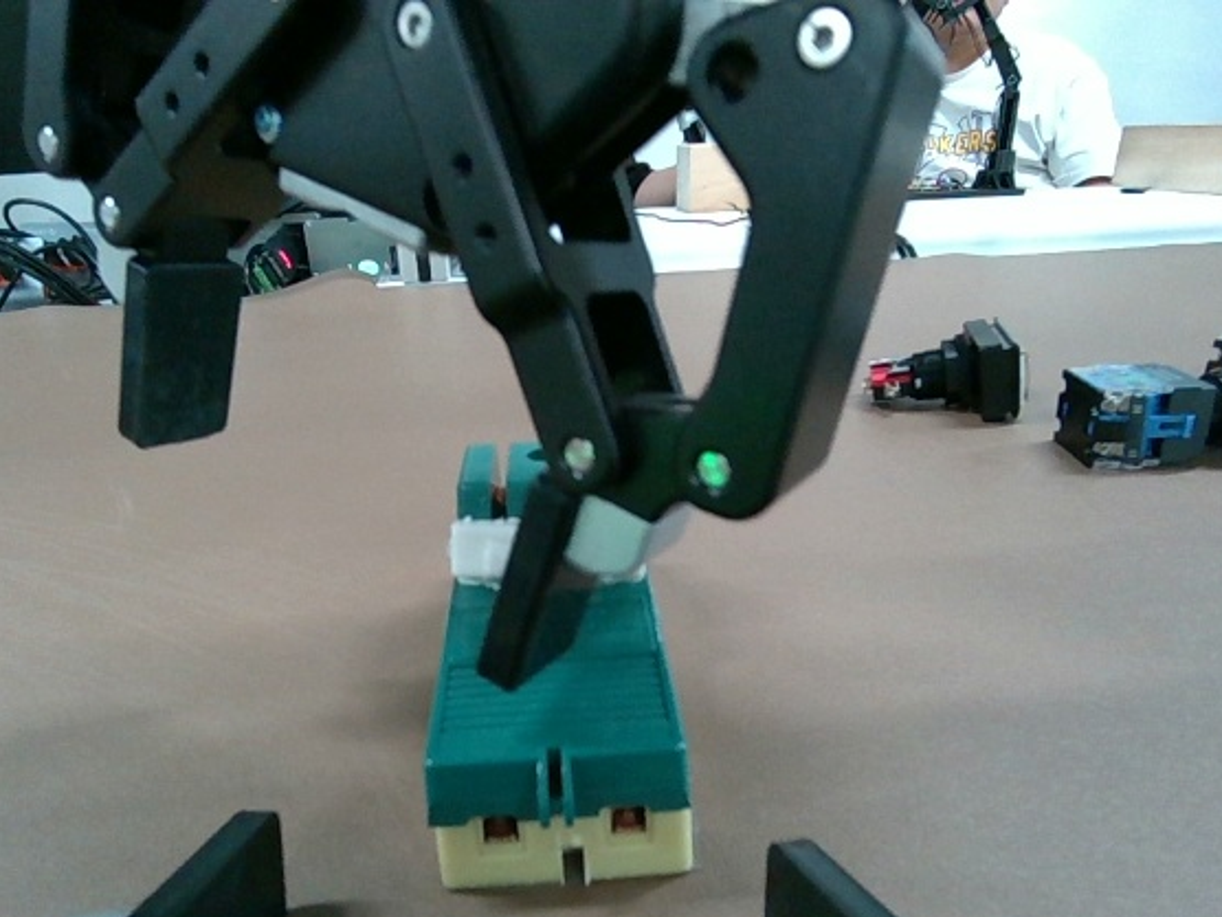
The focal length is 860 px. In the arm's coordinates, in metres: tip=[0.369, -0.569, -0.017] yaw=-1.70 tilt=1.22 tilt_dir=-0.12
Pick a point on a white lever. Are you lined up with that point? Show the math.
White lever: at (484, 550)
Spot straight below the gripper: (533, 859)
Error right in the image ≈ -0.007 m
Error up in the image ≈ 0.024 m
Image right, in the arm's axes = (cos(yaw), sin(yaw)) = (cos(-1.70), sin(-1.70)) = (-0.129, -0.992)
Image up, in the arm's axes = (-sin(yaw), cos(yaw)) = (0.992, -0.129)
Move = error right × image right + error up × image up = -0.007 × (-0.129, -0.992) + 0.024 × (0.992, -0.129) = (0.025, 0.004) m
Goal = tip + move = (0.369, -0.569) + (0.025, 0.004) = (0.394, -0.565) m
Distance to move = √(0.025² + 0.004²) = 0.025 m
Lined up (within 0.02 m)? 0.025 ≥ 0.02, so no
